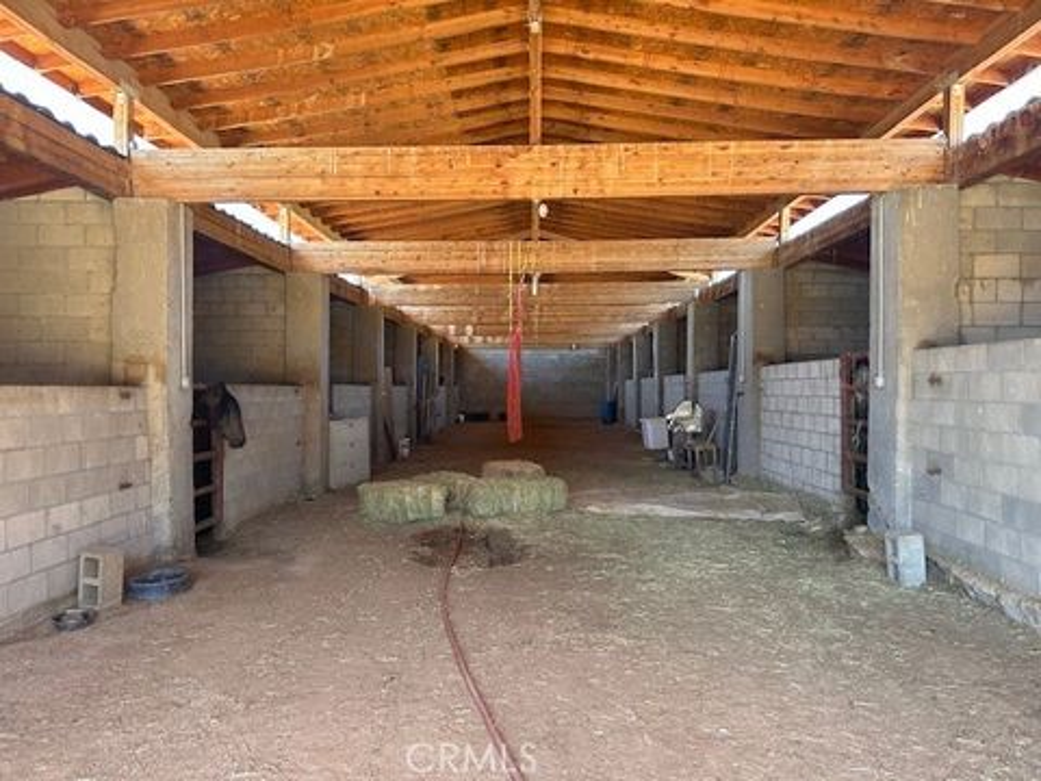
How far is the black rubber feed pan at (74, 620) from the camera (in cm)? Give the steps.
Opposite edges: (51, 620), (97, 617)
Real span ≈ 24.4 cm
Span in pixels = √((97 − 51)² + (620 − 617)²) = 46 px
Focal length ≈ 770 px
Distance from the camera = focal length × real span ÷ span in pixels = 770 × 24.4 ÷ 46 = 408.4 cm
